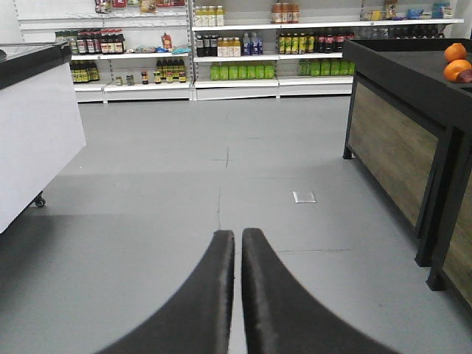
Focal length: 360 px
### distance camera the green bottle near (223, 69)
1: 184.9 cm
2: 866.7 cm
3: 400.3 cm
3

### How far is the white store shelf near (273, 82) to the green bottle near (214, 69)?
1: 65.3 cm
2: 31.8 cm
1

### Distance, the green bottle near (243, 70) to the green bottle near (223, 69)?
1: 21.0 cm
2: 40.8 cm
1

